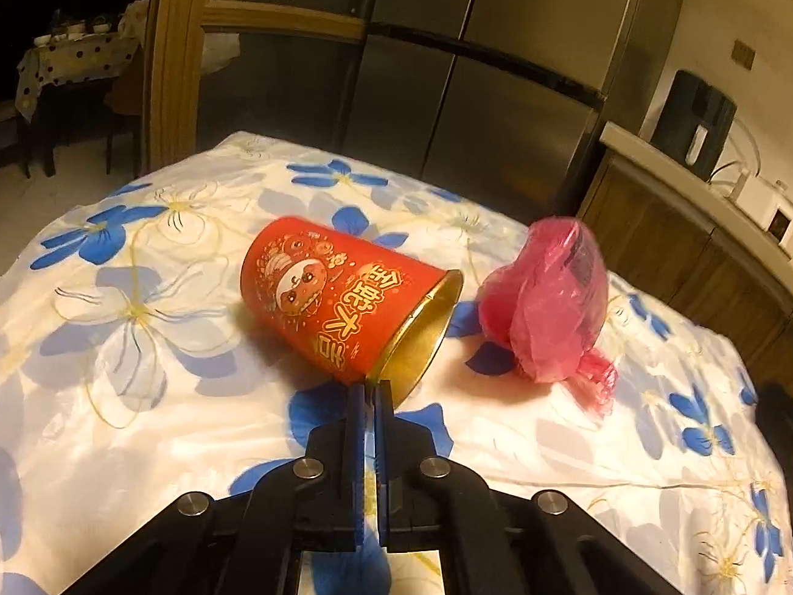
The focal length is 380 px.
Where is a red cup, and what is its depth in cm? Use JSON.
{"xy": [339, 298], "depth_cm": 13.3}
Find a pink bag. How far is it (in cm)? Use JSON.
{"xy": [549, 301], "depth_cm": 15.3}
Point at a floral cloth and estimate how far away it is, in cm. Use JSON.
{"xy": [129, 423], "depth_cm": 12.2}
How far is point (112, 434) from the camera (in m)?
0.115
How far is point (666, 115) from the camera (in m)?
0.744
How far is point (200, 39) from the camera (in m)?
0.682
